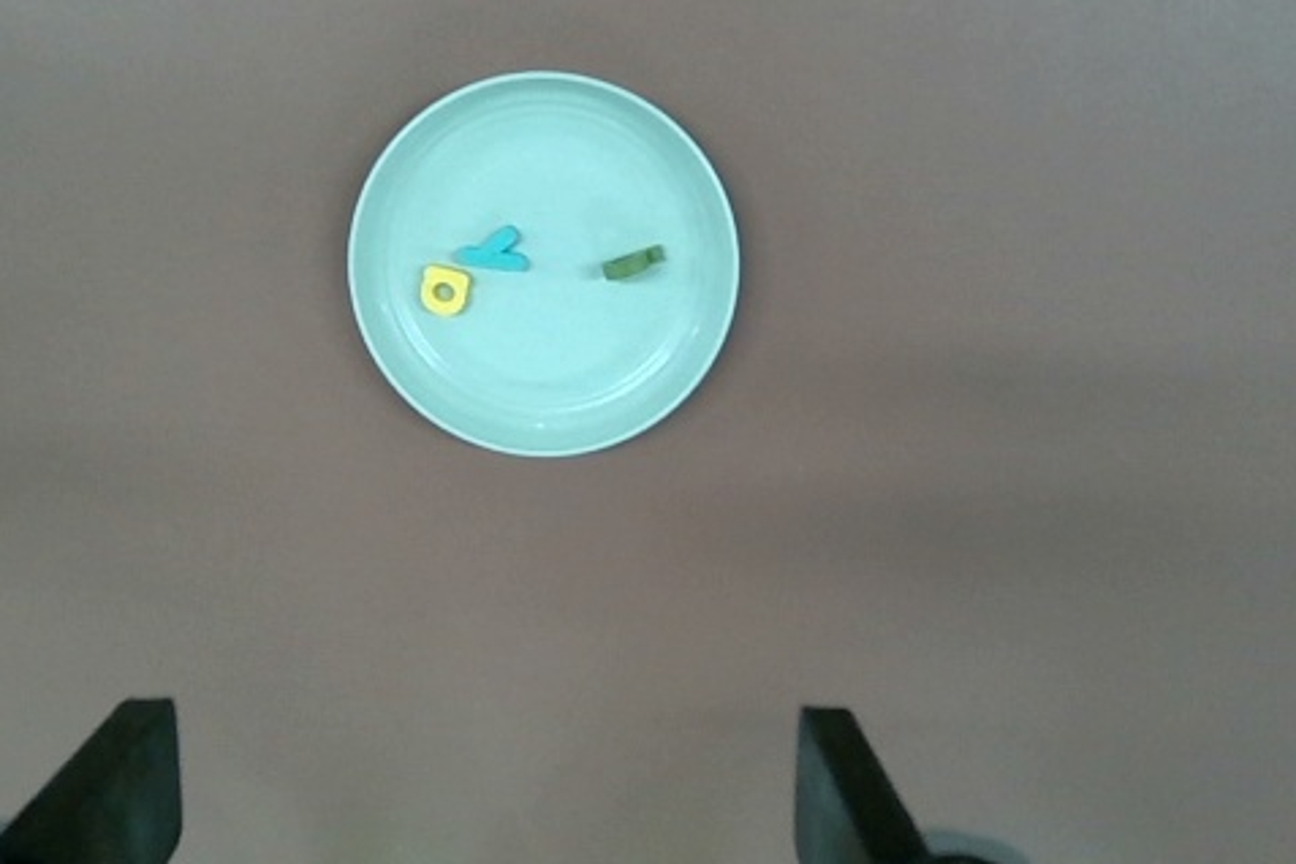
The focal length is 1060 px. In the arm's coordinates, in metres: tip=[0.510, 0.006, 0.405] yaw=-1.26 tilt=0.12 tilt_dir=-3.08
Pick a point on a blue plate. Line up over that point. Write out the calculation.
Blue plate: pixel (563, 357)
Where the gripper would land: (559, 286)
Offset right in the image ~ 0.001 m
Offset up in the image ~ -0.038 m
Image right, in the arm's axes = (cos(yaw), sin(yaw)) = (cos(-1.26), sin(-1.26)) = (0.306, -0.952)
Image up, in the arm's axes = (-sin(yaw), cos(yaw)) = (0.952, 0.306)
Move = offset right * image right + offset up * image up = 0.001 * (0.306, -0.952) + (-0.038) * (0.952, 0.306) = (-0.036, -0.013) m
New position = tip + move = (0.510, 0.006) + (-0.036, -0.013) = (0.474, -0.007) m
Distance to move = sqrt((-0.036)**2 + (-0.013)**2) = 0.038 m
Lined up already (within 0.02 m)? 0.038 >= 0.02, so no
